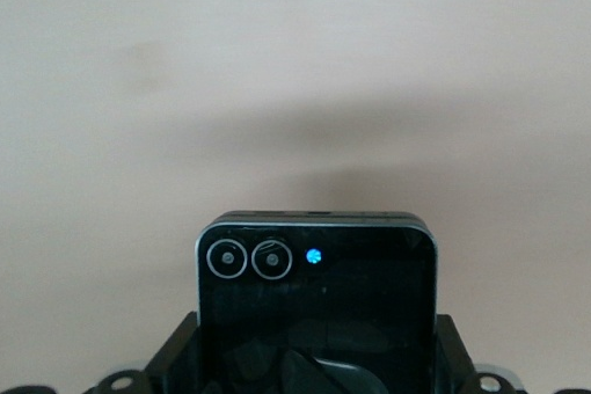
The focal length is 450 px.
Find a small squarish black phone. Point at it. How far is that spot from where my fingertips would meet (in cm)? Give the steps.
Where the fingertips would meet: at (319, 330), depth ≈ 16.4 cm
Small squarish black phone: at (316, 299), depth ≈ 13.3 cm
Forward = object depth − fingertip depth = 13.3 − 16.4 = -3.1 cm
Right of the fingertips ≈ 0.1 cm
Down from the fingertips ≈ -2.1 cm
Straight-line distance = √(forward² + right² + down²) = √((-3.1)² + 0.1² + (-2.1)²) = 3.7 cm
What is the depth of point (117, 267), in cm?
29.7
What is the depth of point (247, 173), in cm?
28.8
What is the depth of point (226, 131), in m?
0.281
